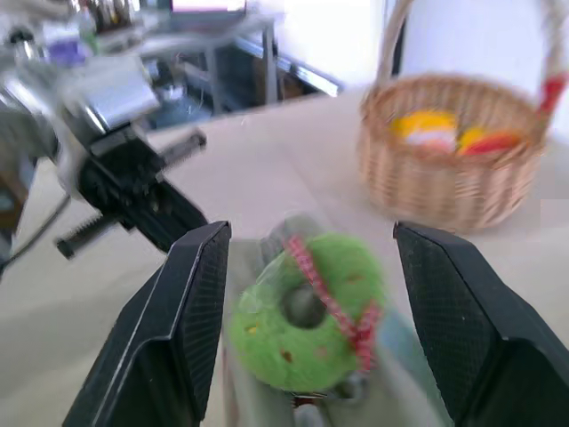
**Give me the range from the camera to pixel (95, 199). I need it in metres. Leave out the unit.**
0.226

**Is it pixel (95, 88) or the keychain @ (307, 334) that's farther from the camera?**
pixel (95, 88)

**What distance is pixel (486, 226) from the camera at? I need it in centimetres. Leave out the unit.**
38.9

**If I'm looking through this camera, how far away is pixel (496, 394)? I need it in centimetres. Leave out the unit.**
6.2

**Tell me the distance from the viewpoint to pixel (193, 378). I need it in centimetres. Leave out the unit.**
6.5

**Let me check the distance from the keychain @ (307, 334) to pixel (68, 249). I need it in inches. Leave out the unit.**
6.4

